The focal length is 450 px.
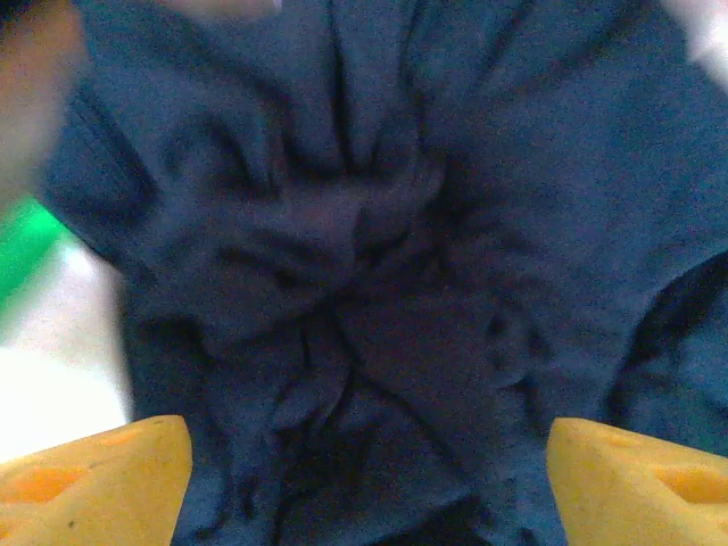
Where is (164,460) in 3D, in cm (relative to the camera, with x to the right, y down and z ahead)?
(-3.7, 3.4, 8.3)

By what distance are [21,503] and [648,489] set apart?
3.54 inches

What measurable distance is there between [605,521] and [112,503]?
0.256 feet

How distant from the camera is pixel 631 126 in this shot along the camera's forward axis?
0.15 meters

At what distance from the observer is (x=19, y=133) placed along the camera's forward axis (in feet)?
0.41

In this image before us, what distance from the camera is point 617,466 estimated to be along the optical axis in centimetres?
7.0

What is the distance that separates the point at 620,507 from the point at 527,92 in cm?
12.3

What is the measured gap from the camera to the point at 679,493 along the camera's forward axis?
7.1cm

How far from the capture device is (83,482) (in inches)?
2.60

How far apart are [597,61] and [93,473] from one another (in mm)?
171

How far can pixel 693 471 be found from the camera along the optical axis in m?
0.07

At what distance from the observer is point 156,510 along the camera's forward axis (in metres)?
0.08

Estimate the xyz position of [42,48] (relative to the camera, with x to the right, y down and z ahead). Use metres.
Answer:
(-0.090, -0.064, 0.125)

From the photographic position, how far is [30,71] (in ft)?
0.41

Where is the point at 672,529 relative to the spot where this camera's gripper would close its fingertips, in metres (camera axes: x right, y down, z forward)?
(0.039, -0.001, -0.036)

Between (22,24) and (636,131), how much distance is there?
18.7 cm

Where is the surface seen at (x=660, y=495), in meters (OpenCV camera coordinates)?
(0.042, 0.031, 0.062)

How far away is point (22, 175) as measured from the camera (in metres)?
0.13
